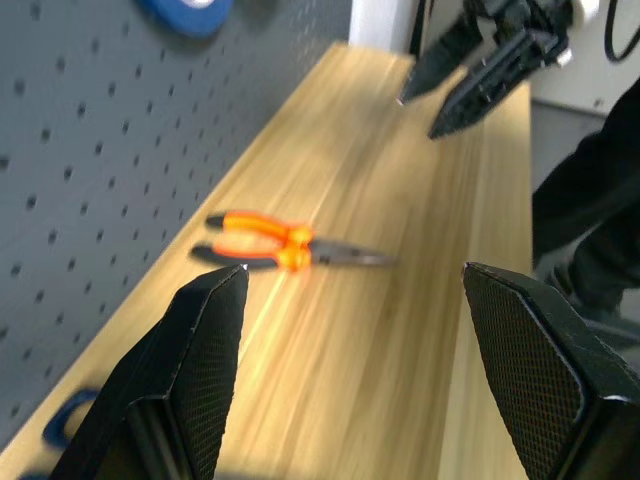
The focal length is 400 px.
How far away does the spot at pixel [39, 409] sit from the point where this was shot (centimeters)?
Roughly 22.9 centimeters.

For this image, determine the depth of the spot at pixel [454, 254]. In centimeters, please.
Roughly 31.6 centimeters.

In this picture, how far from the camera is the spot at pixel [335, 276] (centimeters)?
Roughly 29.8 centimeters.

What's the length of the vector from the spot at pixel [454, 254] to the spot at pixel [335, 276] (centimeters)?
Roughly 9.9 centimeters.

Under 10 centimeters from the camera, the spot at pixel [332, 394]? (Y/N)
N.

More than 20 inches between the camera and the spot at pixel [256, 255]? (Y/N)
N.

